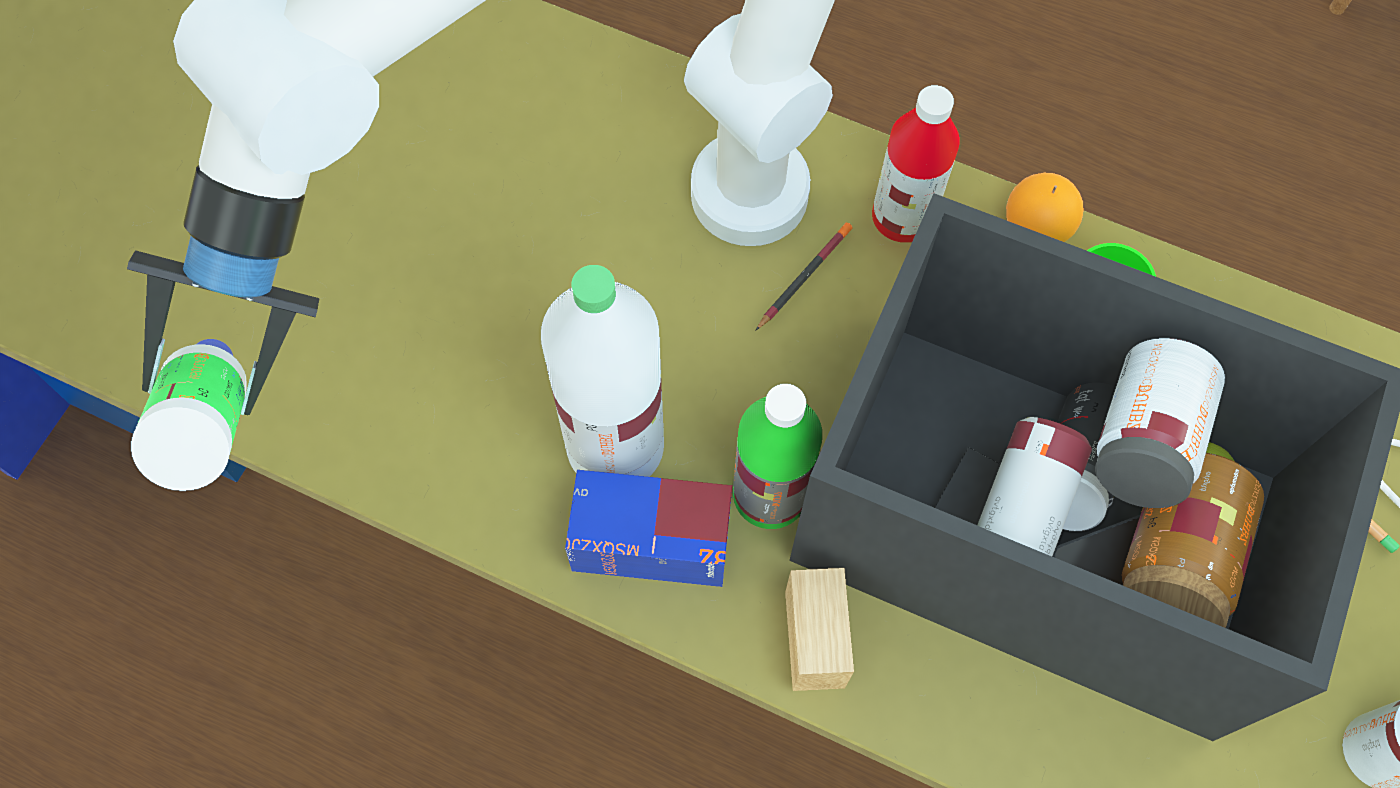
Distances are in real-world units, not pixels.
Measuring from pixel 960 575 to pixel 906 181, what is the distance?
375mm

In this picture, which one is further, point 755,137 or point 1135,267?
point 1135,267

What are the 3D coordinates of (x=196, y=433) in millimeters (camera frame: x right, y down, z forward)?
(-318, 25, 863)

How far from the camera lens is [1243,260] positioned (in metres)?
2.35

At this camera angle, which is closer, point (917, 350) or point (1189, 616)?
point (1189, 616)

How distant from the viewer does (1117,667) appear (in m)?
1.07

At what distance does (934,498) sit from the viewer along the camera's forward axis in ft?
3.97

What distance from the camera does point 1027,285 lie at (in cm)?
111.5

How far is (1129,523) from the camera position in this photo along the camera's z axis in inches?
44.04

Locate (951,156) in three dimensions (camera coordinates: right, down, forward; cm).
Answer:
(22.0, -20.8, 119.6)

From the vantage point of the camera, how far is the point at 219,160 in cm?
84.6

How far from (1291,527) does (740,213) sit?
55.2cm

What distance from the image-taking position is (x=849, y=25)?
253.4 cm

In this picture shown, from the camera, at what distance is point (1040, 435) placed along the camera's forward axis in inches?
41.76

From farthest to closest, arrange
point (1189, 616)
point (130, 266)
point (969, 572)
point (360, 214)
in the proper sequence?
point (360, 214), point (969, 572), point (1189, 616), point (130, 266)

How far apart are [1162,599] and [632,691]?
1.16m

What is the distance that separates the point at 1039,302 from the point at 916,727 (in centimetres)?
36.7

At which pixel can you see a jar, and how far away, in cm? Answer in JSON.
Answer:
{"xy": [1199, 543], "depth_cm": 101.0}
